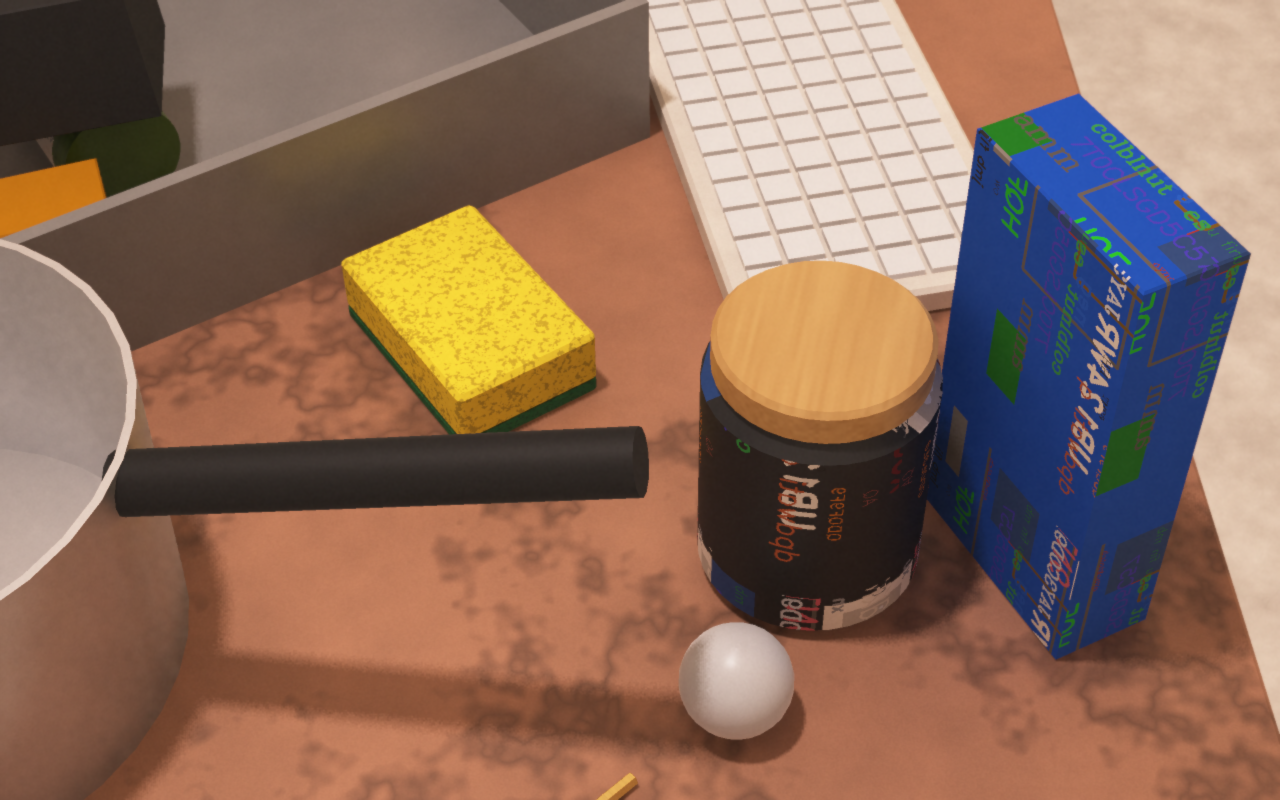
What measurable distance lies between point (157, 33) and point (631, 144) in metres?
0.216

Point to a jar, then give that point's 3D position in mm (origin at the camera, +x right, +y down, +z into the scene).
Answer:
(816, 443), at (58, 14, 645)

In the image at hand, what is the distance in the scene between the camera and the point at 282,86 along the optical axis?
3.075 feet

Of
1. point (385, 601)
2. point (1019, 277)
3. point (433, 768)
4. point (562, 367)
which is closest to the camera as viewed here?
point (1019, 277)

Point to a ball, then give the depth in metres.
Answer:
(736, 680), 0.658 metres

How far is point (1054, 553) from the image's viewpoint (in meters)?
0.680

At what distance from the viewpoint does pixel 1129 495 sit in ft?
2.138

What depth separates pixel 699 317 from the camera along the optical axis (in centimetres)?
83.0

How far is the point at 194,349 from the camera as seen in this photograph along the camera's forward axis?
820 millimetres

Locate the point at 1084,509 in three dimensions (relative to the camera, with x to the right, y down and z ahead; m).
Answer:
(0.147, 0.036, 0.651)

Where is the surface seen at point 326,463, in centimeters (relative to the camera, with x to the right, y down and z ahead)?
(-9.6, 1.9, 60.6)

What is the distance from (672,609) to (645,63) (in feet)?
0.905

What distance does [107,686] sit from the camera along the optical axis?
0.653 metres

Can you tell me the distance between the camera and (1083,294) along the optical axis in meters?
0.606

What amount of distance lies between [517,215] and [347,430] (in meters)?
0.143

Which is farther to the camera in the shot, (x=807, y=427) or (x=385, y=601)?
(x=385, y=601)

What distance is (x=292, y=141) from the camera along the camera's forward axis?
0.797 meters

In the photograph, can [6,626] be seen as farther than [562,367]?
No

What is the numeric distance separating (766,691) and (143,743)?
0.714ft
